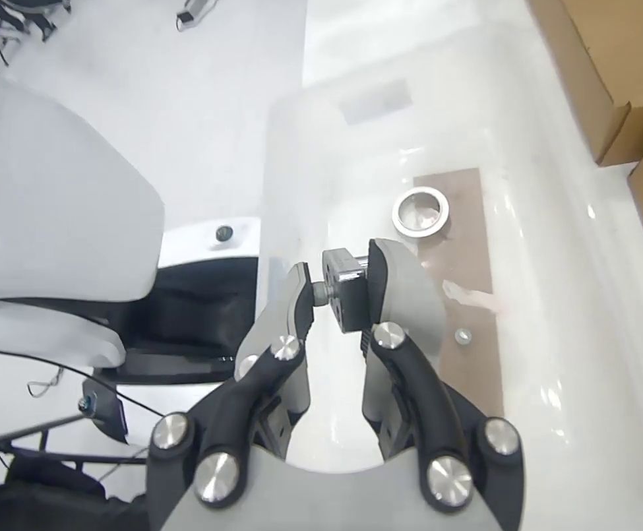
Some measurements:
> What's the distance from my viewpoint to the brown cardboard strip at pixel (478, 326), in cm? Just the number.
24.0
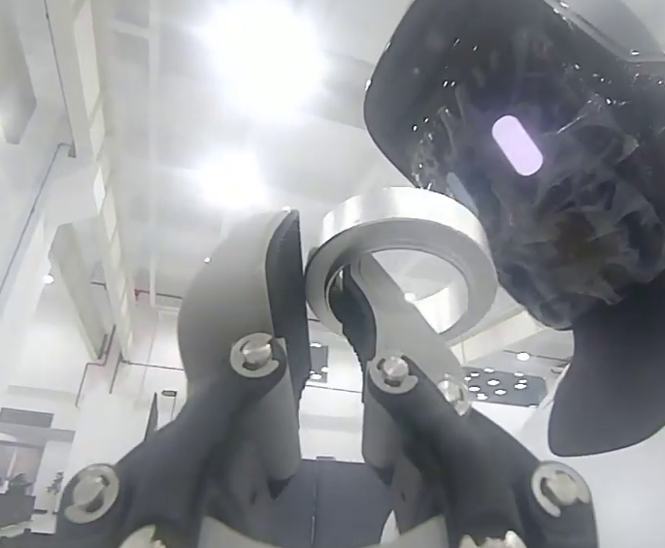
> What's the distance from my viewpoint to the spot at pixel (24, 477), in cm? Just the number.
624.8
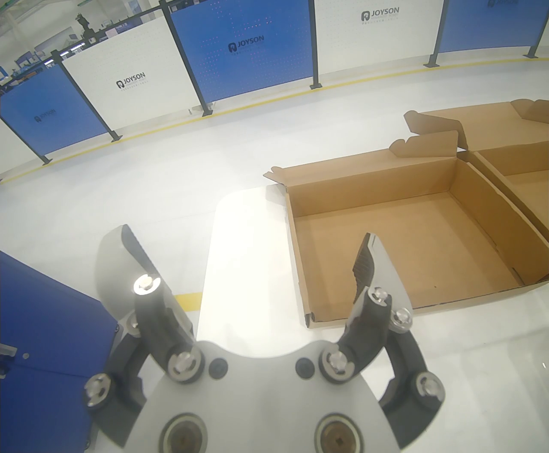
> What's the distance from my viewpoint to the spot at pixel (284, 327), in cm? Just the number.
29.8
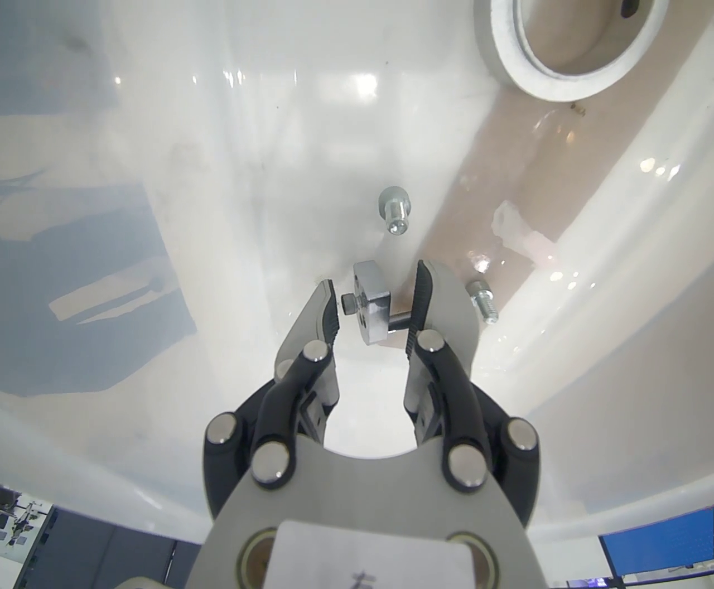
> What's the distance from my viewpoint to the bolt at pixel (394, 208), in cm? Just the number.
10.1
